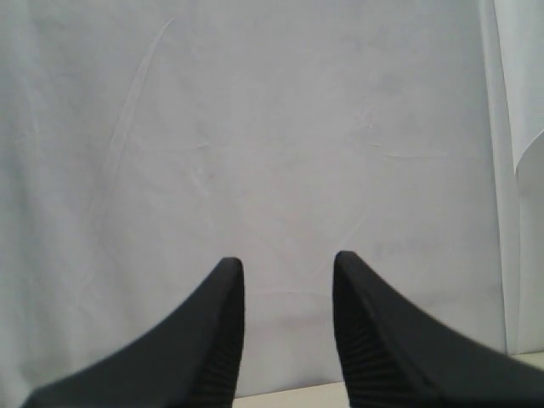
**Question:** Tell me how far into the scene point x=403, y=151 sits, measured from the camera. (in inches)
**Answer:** 24 inches

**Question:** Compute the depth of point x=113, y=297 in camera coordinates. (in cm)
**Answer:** 73 centimetres

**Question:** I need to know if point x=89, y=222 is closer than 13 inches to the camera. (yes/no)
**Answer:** no

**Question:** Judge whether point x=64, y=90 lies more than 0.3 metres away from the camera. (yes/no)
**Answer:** yes

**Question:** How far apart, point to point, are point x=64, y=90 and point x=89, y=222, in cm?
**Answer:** 23 centimetres

